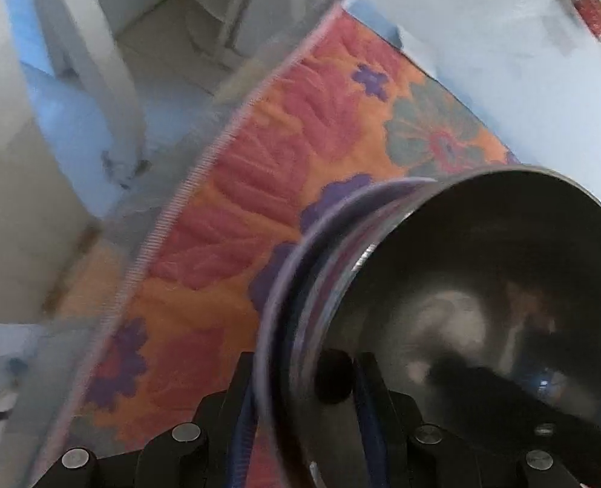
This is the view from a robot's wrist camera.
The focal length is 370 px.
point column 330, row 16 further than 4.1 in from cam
Yep
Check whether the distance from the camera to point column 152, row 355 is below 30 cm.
Yep
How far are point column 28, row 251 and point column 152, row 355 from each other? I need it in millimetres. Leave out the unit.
265
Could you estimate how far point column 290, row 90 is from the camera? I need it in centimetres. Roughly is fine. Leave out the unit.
18
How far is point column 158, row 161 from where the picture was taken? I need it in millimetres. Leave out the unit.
164
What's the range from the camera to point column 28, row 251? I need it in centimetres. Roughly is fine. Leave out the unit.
29
